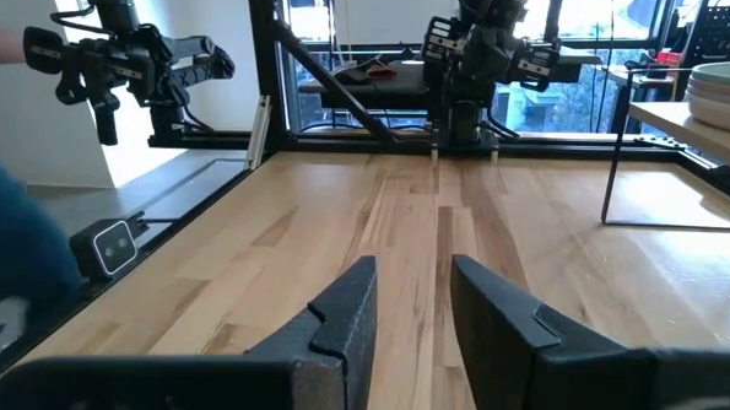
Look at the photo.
the surface at [723, 297] camera range (millimetres): 349
distance from camera to the surface at [12, 340] (millimetres): 338
depth of the surface at [81, 119] (millimetres): 2536
3D dist the surface at [76, 305] to the surface at [457, 370] (millimetres): 345
line length the surface at [605, 307] to the surface at [723, 297] (millimetres): 112
